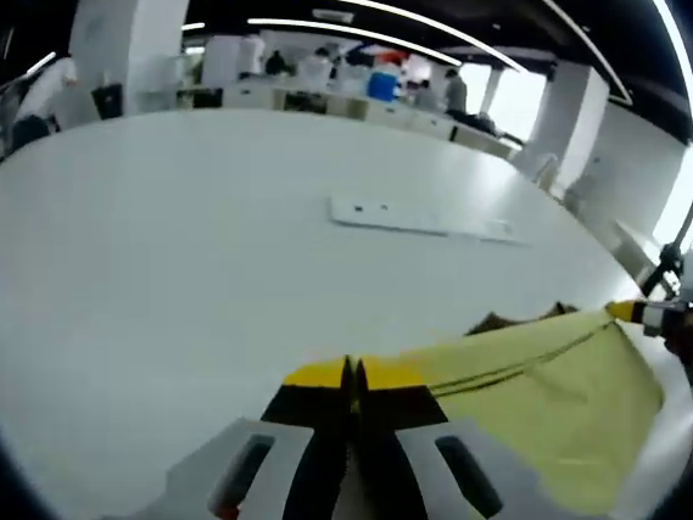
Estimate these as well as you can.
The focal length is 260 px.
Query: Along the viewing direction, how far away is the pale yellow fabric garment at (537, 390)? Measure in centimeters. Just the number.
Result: 12
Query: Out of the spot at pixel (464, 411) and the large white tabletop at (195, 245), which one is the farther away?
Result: large white tabletop at (195, 245)
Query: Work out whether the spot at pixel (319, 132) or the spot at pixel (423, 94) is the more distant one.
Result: spot at pixel (423, 94)
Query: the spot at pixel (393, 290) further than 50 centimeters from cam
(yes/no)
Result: No
